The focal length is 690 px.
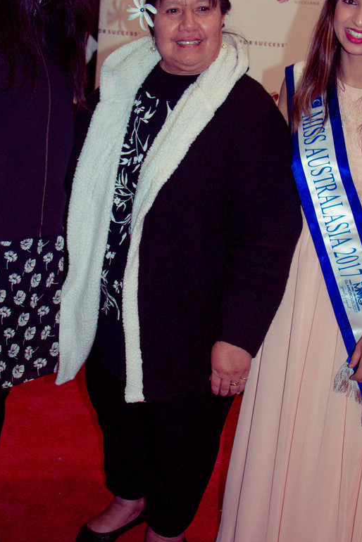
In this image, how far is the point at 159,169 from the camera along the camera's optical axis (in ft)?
4.43

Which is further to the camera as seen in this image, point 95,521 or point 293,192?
point 95,521

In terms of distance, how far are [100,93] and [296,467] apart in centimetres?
93

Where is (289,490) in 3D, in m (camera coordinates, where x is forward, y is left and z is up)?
(1.56, -0.24, -0.48)

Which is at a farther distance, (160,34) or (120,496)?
(120,496)

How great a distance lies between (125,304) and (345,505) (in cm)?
64

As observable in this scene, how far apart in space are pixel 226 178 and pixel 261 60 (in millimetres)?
2195

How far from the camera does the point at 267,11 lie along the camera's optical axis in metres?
3.30

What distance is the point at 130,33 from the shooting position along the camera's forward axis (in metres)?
3.28

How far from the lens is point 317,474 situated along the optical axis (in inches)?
59.9

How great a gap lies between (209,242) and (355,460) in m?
0.56

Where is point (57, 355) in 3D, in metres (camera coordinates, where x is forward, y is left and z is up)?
(1.54, 0.28, -0.19)

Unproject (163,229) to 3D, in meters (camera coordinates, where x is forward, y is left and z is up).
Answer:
(1.38, 0.04, 0.08)

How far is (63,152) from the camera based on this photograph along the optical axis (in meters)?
1.40

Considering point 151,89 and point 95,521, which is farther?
point 95,521

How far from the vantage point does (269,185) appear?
1.38m

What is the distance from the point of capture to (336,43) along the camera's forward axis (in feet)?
4.72

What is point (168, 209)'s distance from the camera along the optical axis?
1.37 meters

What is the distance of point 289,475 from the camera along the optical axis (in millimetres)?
1548

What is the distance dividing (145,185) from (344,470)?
74cm

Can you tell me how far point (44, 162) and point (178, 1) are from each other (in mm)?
416
